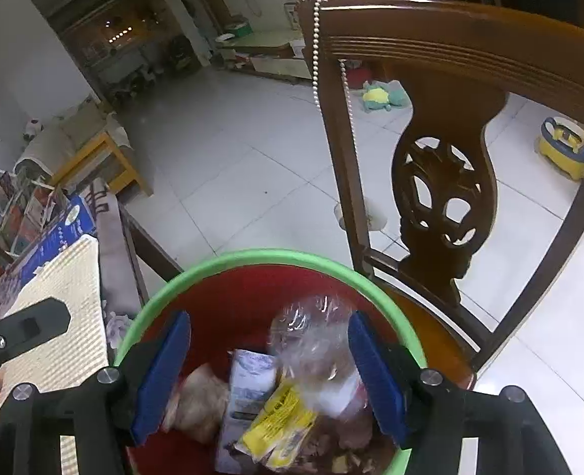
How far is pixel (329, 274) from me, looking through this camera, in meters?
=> 0.255 meters
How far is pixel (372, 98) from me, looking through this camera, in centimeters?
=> 178.0 centimeters
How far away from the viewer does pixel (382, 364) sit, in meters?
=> 0.089 meters
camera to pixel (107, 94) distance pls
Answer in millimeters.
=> 4112 millimeters
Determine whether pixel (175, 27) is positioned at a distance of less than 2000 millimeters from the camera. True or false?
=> false
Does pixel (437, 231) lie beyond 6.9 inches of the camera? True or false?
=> true
